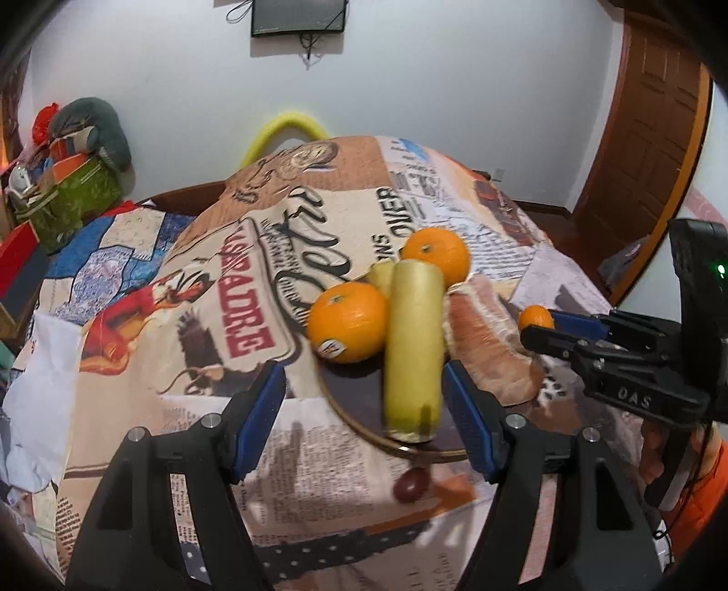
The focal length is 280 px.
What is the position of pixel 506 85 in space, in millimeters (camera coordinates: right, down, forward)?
(793, -1170, 1091)

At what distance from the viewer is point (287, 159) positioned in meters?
0.503

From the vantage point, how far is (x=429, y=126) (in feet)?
4.135

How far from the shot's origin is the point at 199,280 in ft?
0.885

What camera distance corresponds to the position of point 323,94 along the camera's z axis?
3.436ft

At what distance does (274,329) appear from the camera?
0.227m

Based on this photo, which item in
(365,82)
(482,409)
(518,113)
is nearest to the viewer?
(482,409)

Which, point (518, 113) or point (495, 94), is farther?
point (518, 113)

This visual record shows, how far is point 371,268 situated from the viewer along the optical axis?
25.2 centimetres

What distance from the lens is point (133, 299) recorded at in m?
0.231

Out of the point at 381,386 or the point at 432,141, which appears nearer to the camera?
the point at 381,386

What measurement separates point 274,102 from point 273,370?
134.3cm

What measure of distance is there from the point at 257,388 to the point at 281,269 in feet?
0.702

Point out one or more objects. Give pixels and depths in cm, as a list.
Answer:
- plate (360,400): 18.3 cm

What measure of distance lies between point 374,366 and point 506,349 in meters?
0.099

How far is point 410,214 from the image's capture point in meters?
0.399

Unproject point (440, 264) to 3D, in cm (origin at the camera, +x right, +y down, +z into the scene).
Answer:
(6.5, -2.5, 23.6)

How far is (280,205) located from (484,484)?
1.360 feet
